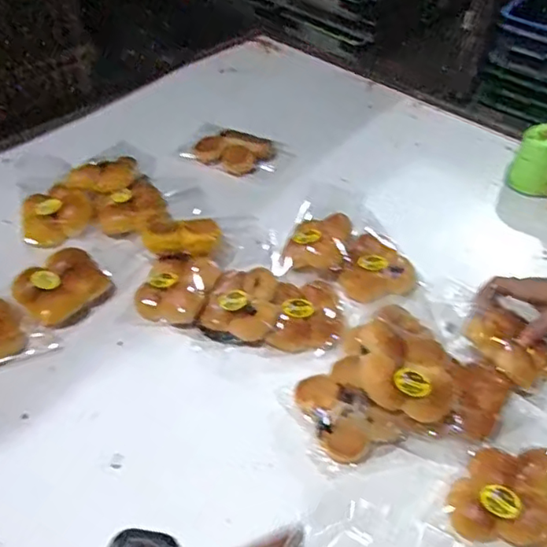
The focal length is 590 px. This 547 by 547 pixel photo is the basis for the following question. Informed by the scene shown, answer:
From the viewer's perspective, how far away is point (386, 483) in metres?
0.673

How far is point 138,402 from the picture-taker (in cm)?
74.0

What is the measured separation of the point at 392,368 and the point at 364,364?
32 mm

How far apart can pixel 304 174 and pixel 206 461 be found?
0.575 m

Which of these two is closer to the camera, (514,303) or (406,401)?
(406,401)

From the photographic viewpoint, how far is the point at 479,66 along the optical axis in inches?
70.31

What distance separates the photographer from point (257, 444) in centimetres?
70.2

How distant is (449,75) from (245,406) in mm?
1484

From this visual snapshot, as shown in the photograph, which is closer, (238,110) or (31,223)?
(31,223)

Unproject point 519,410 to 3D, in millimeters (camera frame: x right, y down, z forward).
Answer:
(302, 168, 740)

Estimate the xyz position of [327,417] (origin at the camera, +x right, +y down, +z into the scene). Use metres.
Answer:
(0.064, 0.169, 0.700)

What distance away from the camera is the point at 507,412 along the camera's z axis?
29.08 inches

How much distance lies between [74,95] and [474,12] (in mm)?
1196

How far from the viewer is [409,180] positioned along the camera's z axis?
1103mm

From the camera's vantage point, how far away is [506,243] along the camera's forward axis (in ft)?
3.189

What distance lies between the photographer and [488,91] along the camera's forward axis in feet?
5.929

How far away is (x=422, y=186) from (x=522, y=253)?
22.7cm

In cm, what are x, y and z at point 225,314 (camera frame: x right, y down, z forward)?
(-6.6, 5.6, 81.3)

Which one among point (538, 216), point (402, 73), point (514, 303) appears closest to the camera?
point (514, 303)

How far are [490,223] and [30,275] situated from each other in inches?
29.20

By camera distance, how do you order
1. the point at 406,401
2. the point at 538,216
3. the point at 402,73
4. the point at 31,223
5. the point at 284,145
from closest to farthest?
the point at 406,401
the point at 31,223
the point at 538,216
the point at 284,145
the point at 402,73

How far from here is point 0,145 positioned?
1.188 metres

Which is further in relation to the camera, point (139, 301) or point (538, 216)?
point (538, 216)
